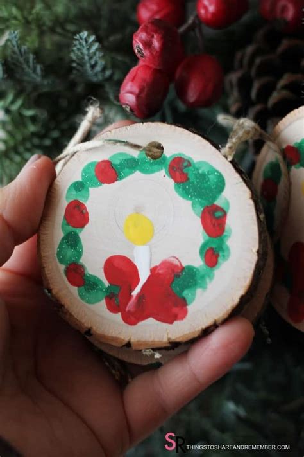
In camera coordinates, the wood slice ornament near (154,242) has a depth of twenty-eight centimetres.
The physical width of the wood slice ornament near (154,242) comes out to eight centimetres.
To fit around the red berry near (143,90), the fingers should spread two centimetres.
